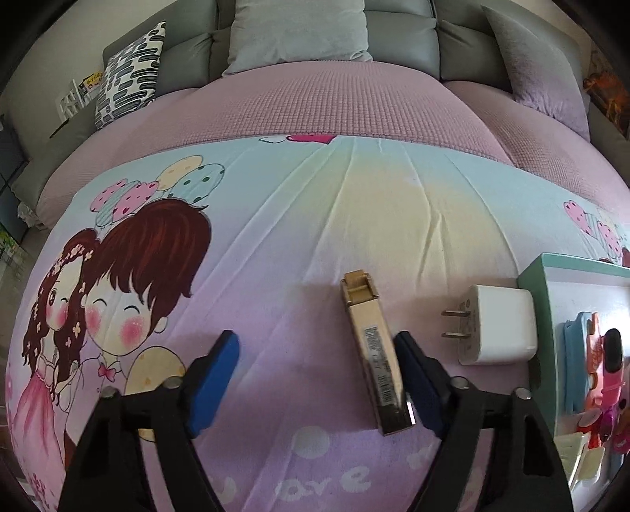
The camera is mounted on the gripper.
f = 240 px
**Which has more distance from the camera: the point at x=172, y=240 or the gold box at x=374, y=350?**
the point at x=172, y=240

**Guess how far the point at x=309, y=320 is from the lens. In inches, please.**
5.0 in

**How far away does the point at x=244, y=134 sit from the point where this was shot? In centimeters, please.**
26.7 cm

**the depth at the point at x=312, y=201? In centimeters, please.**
16.9 cm

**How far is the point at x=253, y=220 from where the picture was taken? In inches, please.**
6.5 in

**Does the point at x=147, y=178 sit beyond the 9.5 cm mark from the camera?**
yep

